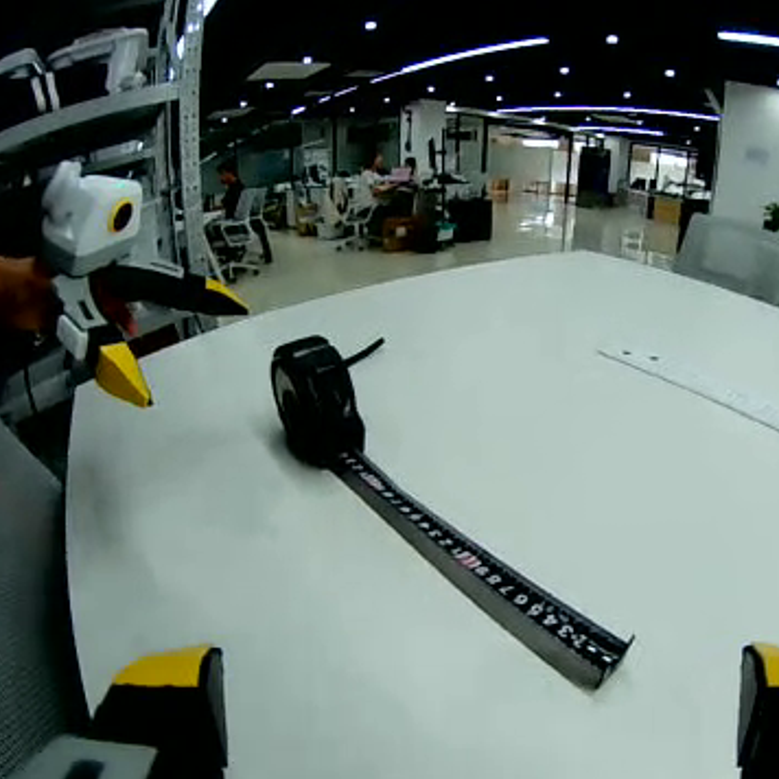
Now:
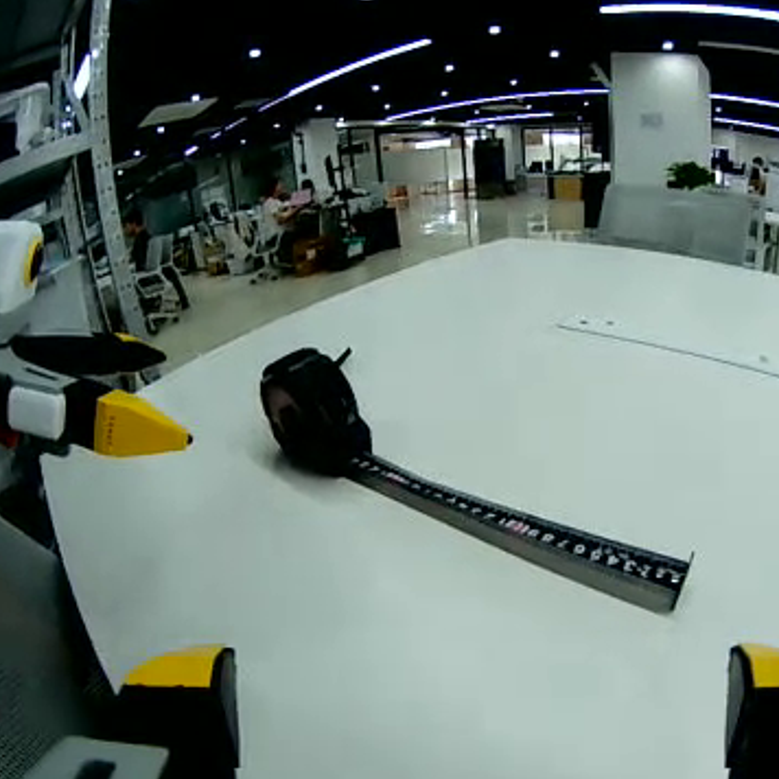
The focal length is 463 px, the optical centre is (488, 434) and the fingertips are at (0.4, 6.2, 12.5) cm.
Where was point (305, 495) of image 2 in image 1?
[289, 480]
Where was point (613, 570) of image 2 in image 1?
[547, 631]
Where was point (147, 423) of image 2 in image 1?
[125, 381]
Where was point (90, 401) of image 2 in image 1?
[97, 348]
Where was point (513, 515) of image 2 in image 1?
[469, 546]
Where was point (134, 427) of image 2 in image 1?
[116, 382]
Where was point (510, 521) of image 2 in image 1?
[464, 553]
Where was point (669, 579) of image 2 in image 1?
[601, 656]
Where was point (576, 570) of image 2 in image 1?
[512, 621]
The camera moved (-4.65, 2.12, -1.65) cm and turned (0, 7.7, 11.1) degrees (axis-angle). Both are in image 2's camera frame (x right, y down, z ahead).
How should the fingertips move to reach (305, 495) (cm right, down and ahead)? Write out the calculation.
Match in image 1: (289, 480)
Lens distortion: small
Without the rotation = (289, 480) rotated by (0, -7.7, -11.1) degrees = (225, 530)
Shift in x = 225 − 305 = -80 px
Pixels from centre = 225 − 488 = -263 px
Depth = (focal length × move right − pixels from centre × move ahead) / shift = (463 × (-4.65) − (-263) × (-1.65)) / (-80) = (-2152.95 − 433.95) / (-80) = -2586.9 / (-80) = 32.3 cm
Right of the camera ≈ -13.6 cm
Down from the camera ≈ 4.5 cm
Offset = (right, down, depth) − fingertips = (-13.6, 4.5, 32.3) − (0.4, 6.2, 12.5) = (-14.0, -1.7, 19.8) cm
Between the fingers? no
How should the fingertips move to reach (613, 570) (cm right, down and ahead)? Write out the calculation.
Match in image 1: (547, 631)
Lens distortion: small
Without the rotation = (547, 631) rotated by (0, -7.7, -11.1) degrees = (521, 619)
Shift in x = 521 − 613 = -92 px
Pixels from centre = 521 − 488 = 33 px
Depth = (focal length × move right − pixels from centre × move ahead) / shift = (463 × (-4.65) − 33 × (-1.65)) / (-92) = (-2152.95 − (-54.45)) / (-92) = -2098.5 / (-92) = 22.8 cm
Right of the camera ≈ 6.5 cm
Down from the camera ≈ 7.1 cm
Offset = (right, down, depth) − fingertips = (6.5, 7.1, 22.8) − (0.4, 6.2, 12.5) = (6.1, 0.9, 10.3) cm
Between the fingers? no
